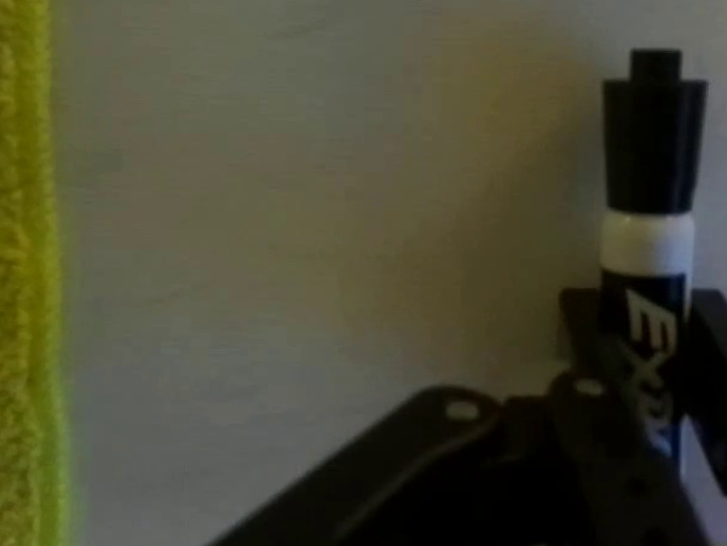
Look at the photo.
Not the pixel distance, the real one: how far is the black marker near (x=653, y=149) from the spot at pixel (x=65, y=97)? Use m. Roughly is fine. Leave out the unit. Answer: 0.11
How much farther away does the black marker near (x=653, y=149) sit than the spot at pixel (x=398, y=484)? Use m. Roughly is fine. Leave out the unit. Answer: 0.04
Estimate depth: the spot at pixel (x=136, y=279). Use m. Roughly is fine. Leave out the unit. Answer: 0.18
